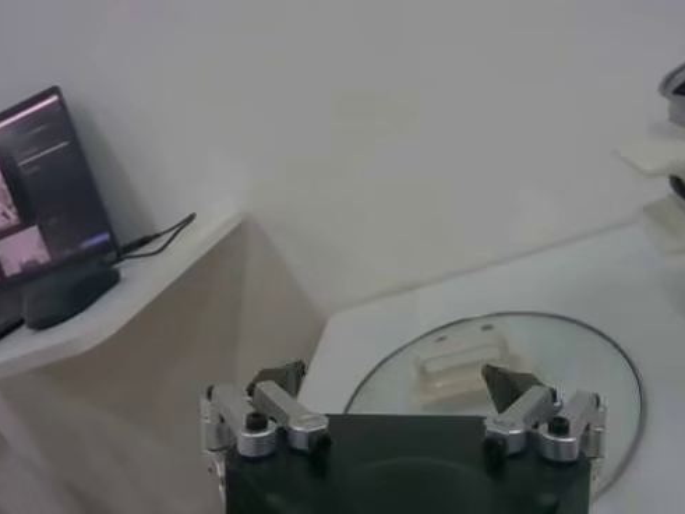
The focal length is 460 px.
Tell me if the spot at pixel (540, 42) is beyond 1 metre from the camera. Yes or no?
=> No.
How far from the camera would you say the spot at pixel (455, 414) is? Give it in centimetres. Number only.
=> 41.5
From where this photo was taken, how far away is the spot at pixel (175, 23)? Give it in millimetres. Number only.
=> 620
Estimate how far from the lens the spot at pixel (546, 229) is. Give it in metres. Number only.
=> 0.617
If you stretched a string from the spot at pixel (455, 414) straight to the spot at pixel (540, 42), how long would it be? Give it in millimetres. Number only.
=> 440
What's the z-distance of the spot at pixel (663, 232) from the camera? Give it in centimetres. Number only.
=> 31.5
